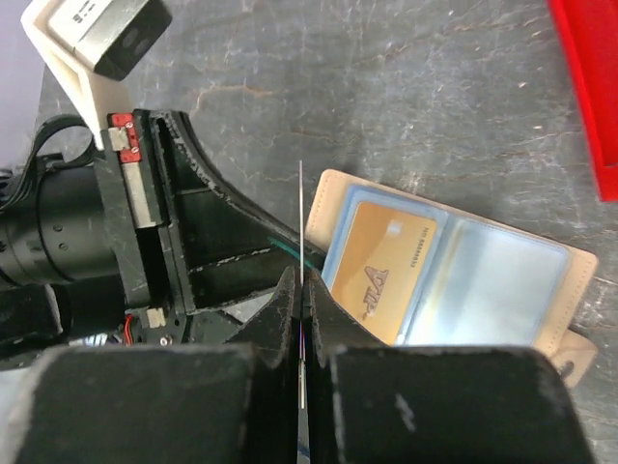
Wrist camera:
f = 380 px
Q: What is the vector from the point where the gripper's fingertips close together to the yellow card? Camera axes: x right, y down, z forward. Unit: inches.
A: (1.9, -0.5, 2.3)
